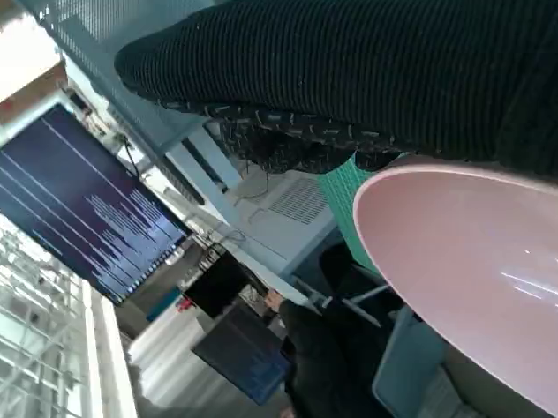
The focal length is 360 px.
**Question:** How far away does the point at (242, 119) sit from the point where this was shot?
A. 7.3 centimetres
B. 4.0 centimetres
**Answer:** A.

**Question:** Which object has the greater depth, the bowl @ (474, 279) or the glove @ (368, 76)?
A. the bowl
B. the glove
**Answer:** A.

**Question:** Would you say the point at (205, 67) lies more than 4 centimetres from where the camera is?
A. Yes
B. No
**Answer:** A.

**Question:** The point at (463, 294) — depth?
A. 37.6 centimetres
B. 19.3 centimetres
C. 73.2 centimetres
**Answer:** B.

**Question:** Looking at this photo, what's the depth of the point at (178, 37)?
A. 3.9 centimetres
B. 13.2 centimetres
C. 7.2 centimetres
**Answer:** C.

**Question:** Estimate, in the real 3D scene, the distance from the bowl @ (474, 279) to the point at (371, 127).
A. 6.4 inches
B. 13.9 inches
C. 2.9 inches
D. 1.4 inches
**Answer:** A.

